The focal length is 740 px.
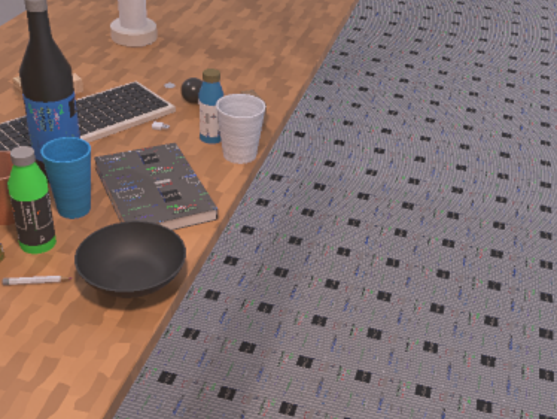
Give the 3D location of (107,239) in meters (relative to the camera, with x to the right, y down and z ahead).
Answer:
(-0.245, 0.043, 1.089)

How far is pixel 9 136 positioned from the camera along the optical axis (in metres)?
1.315

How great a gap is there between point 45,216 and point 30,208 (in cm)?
2.9

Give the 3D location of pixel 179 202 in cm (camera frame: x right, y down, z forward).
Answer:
(-15.5, -1.2, 117.9)

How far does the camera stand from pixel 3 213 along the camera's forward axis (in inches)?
44.52

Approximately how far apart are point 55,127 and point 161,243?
0.263 meters

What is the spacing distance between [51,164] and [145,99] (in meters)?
0.384

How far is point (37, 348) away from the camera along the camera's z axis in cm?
95.6

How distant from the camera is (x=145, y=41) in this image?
5.449ft

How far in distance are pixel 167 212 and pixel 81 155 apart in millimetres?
157

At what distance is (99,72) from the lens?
1.559m

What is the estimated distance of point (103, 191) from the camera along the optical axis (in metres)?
1.228

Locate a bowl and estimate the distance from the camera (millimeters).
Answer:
(130, 258), 1093 millimeters

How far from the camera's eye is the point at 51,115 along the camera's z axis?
1163 millimetres

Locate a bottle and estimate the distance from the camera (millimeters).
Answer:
(209, 106), 1315 millimeters

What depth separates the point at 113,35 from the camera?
1.661 metres
